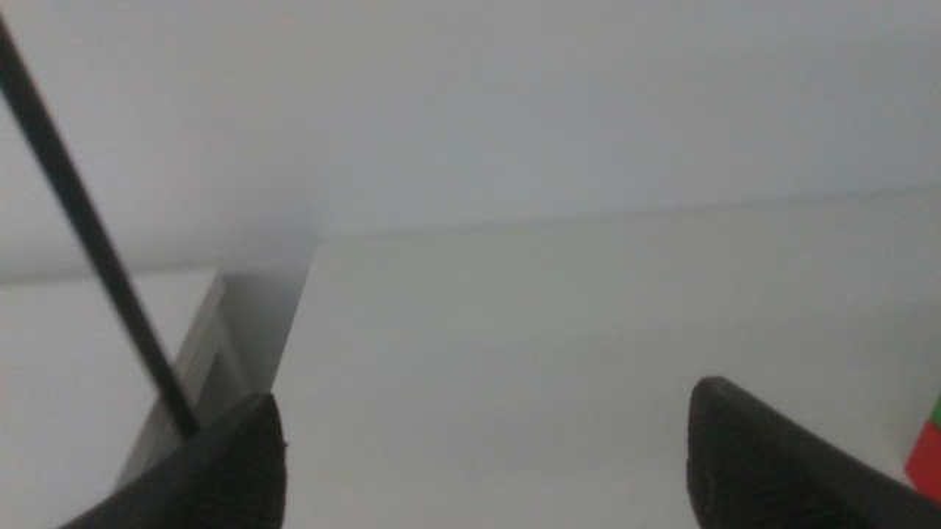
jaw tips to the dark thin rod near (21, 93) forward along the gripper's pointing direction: 30.0 centimeters
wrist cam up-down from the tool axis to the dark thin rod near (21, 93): up by 2.7 centimeters
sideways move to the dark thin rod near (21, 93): left by 26.6 centimeters
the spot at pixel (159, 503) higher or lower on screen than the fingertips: lower
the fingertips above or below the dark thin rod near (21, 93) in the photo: below
